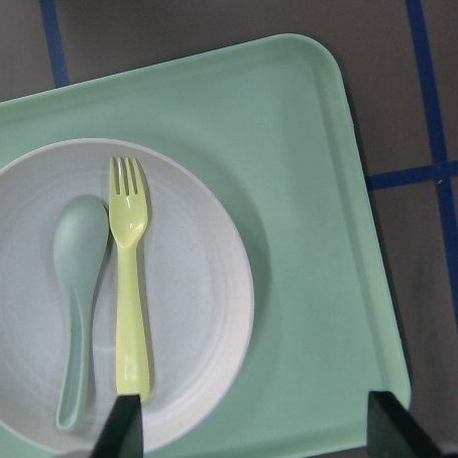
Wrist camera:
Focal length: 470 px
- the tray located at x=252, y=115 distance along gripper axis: 16 centimeters
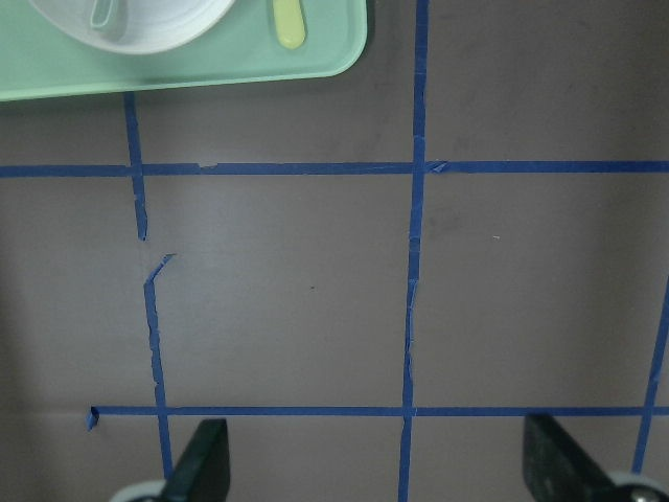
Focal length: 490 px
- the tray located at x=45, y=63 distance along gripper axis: 25 centimeters
